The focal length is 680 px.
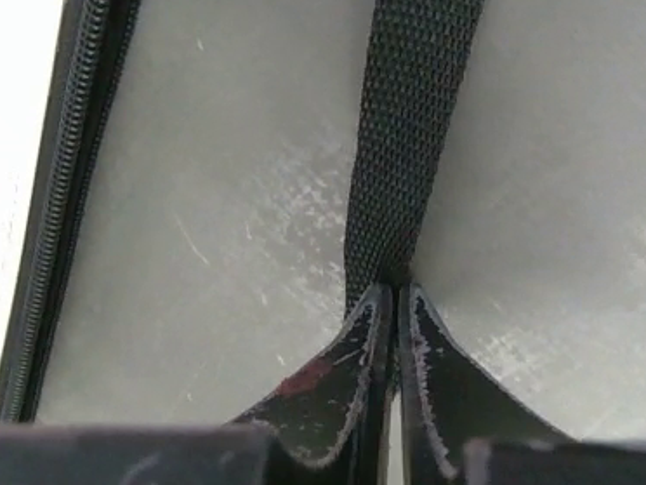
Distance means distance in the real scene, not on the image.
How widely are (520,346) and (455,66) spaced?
6.6cm

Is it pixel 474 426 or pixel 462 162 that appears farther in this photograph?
pixel 462 162

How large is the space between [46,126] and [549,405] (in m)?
0.129

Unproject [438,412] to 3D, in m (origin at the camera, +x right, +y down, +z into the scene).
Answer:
(0.015, 0.021, 0.086)

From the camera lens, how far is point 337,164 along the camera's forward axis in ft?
0.470

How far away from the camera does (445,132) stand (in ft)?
0.422

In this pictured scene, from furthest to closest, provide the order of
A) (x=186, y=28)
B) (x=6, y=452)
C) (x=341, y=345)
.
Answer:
(x=186, y=28), (x=341, y=345), (x=6, y=452)

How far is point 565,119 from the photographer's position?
0.123 metres

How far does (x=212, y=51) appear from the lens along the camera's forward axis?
14.0cm

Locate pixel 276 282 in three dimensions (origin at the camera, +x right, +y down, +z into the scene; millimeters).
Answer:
(-10, 9, 164)

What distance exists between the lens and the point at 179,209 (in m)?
0.162

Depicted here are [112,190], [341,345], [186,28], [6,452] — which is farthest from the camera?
[112,190]

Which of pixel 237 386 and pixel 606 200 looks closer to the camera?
pixel 606 200

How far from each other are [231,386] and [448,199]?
8.3cm

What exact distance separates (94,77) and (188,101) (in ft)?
0.063

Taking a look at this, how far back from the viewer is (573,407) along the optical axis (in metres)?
0.154

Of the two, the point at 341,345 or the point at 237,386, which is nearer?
the point at 341,345

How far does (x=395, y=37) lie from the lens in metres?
0.123

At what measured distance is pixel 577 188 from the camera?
0.421 ft

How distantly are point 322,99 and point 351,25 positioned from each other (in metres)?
0.017

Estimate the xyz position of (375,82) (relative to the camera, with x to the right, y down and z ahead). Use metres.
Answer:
(0.010, -0.030, 0.128)

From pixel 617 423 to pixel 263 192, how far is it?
0.317ft

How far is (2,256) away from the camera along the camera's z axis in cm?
17.7
